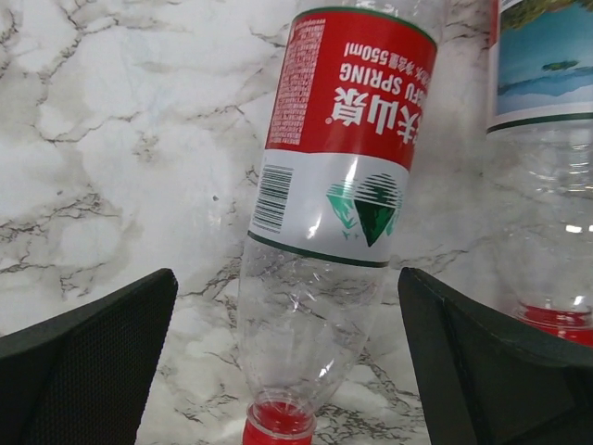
Which has the larger depth value, the red-labelled bottle at [340, 88] or pixel [83, 396]? Answer: red-labelled bottle at [340, 88]
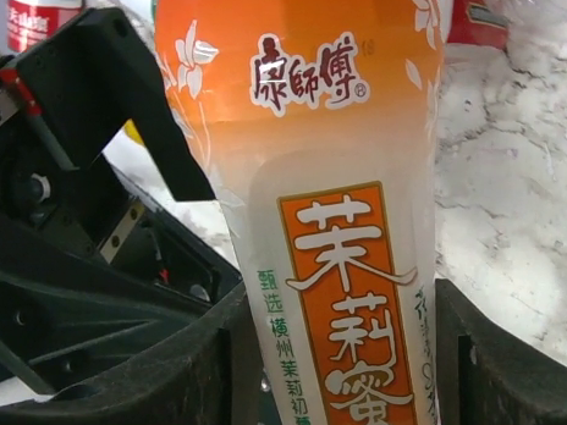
Which has the larger depth value, pixel [354, 252] or pixel [44, 64]? Answer: pixel [44, 64]
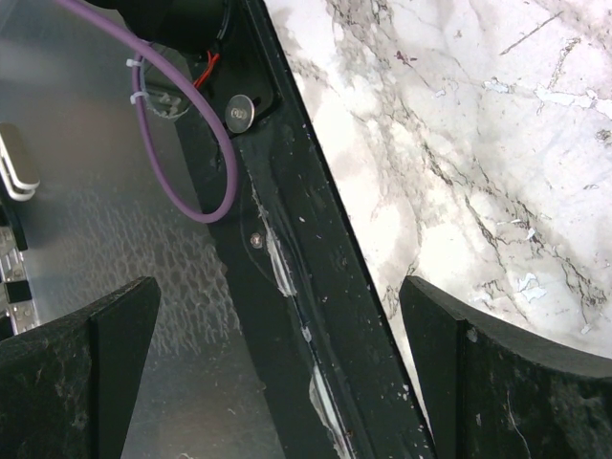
Which has the larger depth value, pixel [120, 74] or pixel [107, 319]? Answer: pixel [120, 74]
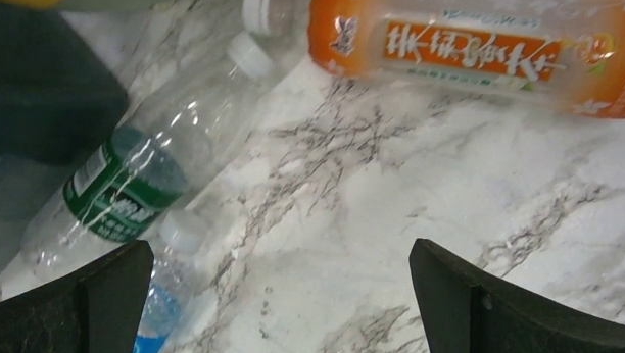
Which has the larger depth value, the orange bottle at [495, 39] or the green-labelled bottle at [138, 182]? Answer: green-labelled bottle
